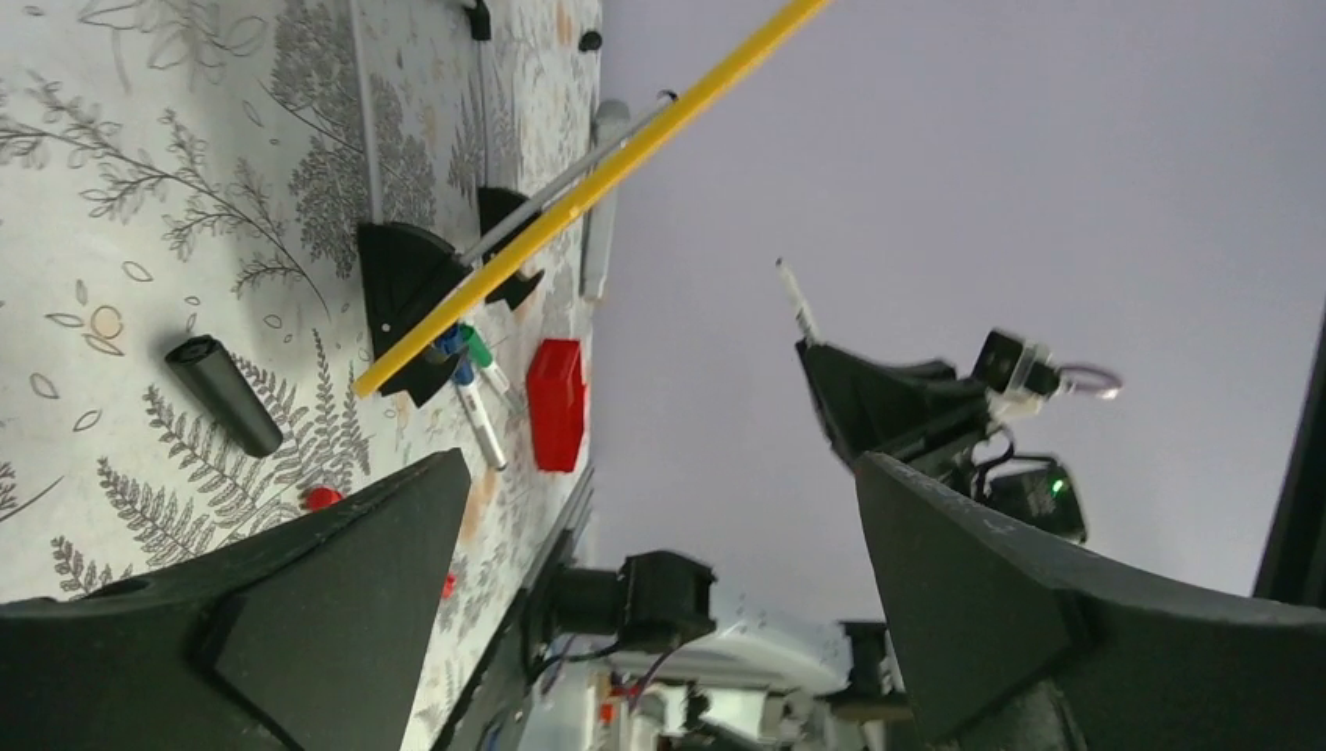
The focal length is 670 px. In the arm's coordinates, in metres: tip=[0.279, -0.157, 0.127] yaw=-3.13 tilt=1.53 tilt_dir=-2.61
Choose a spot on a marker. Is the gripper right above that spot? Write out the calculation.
Marker: pixel (476, 402)
Where the gripper would land: (138, 452)
Gap right in the picture ≈ 0.214 m
Gap up in the picture ≈ -0.073 m, after correcting for the viewing angle (in raw pixels, the point is above the landing spot)
Picture right, in the arm's axes = (cos(yaw), sin(yaw)) = (cos(-3.13), sin(-3.13)) = (-1.000, -0.012)
Picture up, in the arm's axes = (-sin(yaw), cos(yaw)) = (0.012, -1.000)
Move = gap right × picture right + gap up × picture up = 0.214 × (-1.000, -0.012) + (-0.073) × (0.012, -1.000) = (-0.215, 0.070) m
Target = tip + move = (0.279, -0.157) + (-0.215, 0.070) = (0.064, -0.087) m
Distance to move = √((-0.215)² + 0.070²) = 0.226 m
Lined up (within 0.02 m)? 0.226 ≥ 0.02, so no
